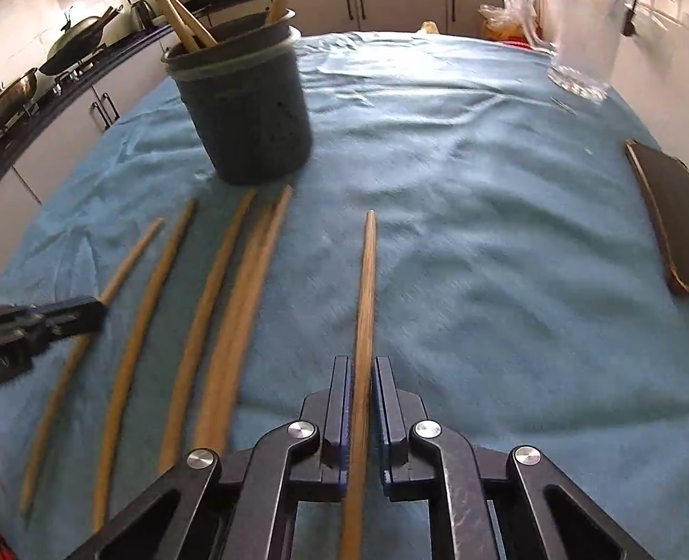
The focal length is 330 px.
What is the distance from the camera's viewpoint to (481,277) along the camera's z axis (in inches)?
5.74

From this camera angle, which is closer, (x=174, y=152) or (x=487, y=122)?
(x=487, y=122)

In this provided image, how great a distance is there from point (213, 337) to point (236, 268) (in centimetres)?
4.0

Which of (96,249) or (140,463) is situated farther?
(96,249)

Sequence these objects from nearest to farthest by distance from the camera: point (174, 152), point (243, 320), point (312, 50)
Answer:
point (243, 320) → point (174, 152) → point (312, 50)

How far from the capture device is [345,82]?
280 millimetres

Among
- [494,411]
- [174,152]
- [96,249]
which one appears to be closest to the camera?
[494,411]

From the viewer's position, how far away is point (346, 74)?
29.2cm

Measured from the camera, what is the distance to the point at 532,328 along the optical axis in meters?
0.128

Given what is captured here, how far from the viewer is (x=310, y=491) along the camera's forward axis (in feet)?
0.214

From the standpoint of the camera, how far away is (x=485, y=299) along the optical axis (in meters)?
0.139

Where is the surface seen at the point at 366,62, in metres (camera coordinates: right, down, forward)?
(0.023, -0.250, 0.310)

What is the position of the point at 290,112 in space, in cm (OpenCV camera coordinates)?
(-3.4, -10.2, 17.7)

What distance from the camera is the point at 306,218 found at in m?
0.182

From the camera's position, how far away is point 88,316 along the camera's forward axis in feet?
0.490

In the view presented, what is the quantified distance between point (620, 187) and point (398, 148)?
0.567ft

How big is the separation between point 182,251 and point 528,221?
8.11 inches

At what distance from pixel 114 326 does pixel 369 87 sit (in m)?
0.287

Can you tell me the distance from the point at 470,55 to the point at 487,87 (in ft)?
0.360

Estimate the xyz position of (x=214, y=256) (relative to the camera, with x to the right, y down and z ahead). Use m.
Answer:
(-0.075, -0.013, 0.176)

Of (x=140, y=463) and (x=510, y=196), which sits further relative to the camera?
(x=510, y=196)

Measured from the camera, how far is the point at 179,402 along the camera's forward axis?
0.417ft

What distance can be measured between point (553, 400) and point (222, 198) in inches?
8.71
